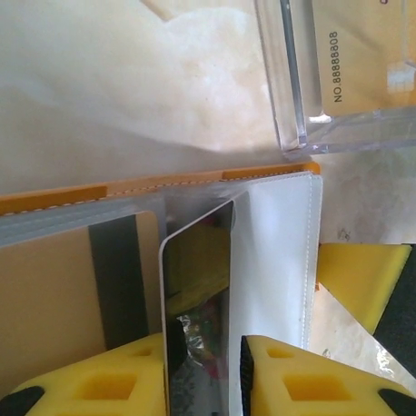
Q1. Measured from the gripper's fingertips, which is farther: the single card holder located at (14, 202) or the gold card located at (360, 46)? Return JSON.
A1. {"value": "gold card"}

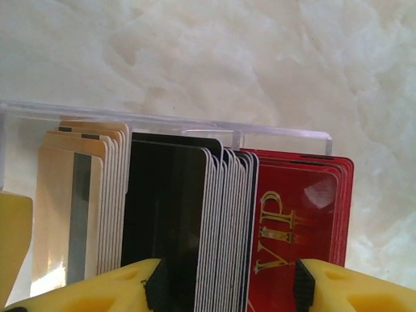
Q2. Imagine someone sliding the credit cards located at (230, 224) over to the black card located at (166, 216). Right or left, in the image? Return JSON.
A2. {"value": "left"}

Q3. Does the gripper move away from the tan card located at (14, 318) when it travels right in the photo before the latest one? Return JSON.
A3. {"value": true}

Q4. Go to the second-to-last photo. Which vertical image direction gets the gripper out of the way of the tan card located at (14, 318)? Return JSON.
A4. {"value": "down"}

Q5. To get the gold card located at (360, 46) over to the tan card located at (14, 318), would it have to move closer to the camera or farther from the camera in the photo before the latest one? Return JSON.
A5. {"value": "closer"}

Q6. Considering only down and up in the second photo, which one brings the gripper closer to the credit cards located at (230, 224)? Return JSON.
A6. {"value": "up"}

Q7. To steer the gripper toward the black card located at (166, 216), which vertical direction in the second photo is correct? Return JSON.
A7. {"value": "up"}

